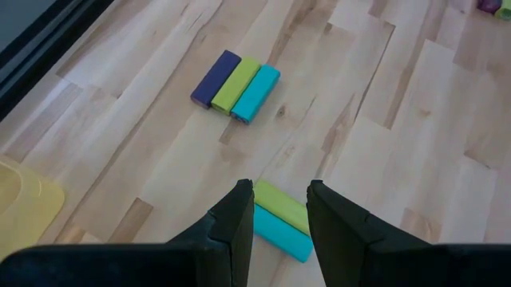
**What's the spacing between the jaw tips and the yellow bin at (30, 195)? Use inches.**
Around 9.5 in.

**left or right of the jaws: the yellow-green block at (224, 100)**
Left.

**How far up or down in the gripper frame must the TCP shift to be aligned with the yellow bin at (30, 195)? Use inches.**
Down 2.5 in.

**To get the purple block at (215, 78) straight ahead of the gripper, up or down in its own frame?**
Up.

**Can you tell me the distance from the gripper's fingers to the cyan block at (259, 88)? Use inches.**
Around 8.4 in.

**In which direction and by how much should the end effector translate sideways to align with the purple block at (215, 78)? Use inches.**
Left 2.4 in.

